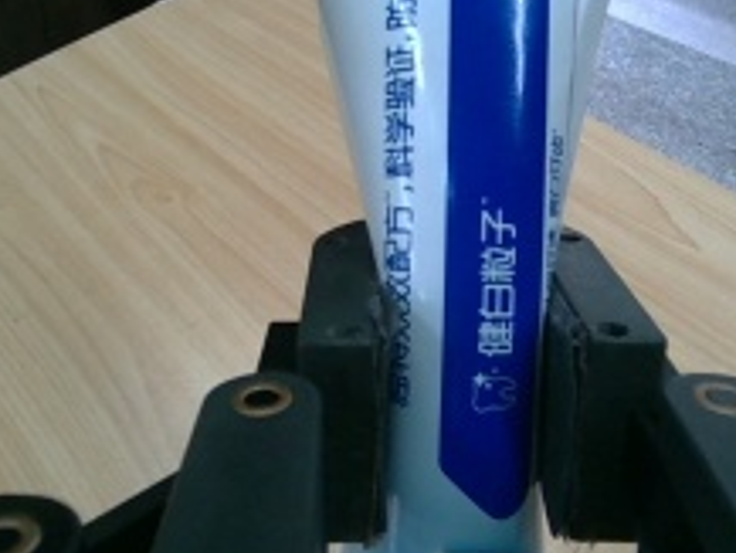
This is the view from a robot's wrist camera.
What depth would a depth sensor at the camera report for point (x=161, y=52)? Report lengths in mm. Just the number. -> 460
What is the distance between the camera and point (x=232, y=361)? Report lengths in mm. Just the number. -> 316
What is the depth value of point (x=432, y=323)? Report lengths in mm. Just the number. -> 79
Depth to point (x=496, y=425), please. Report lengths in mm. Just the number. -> 80
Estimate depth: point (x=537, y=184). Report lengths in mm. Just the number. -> 76
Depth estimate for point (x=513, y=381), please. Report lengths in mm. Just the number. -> 80
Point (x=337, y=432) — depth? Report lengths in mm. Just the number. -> 77
